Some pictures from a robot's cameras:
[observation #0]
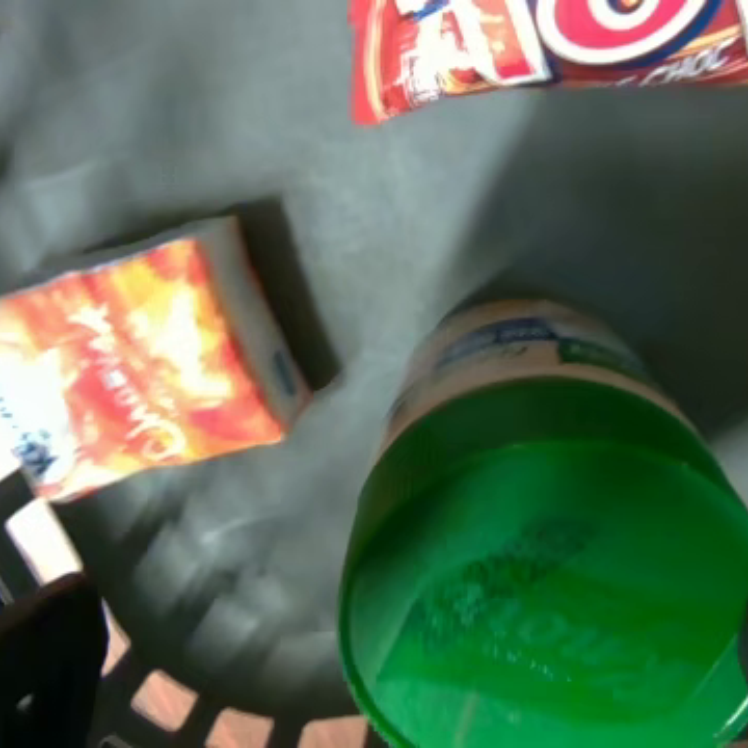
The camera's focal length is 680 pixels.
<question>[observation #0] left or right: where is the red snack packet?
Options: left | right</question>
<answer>left</answer>
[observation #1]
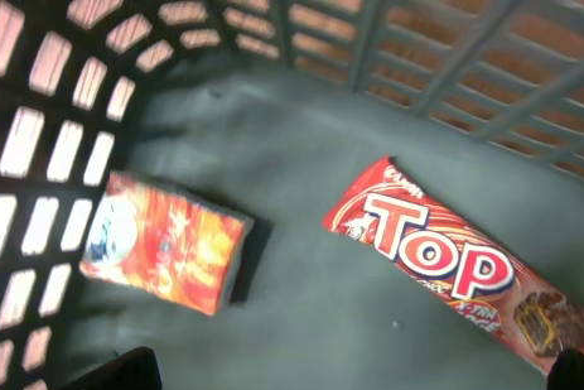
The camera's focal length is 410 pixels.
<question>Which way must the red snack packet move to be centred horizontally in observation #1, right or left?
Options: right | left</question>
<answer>left</answer>
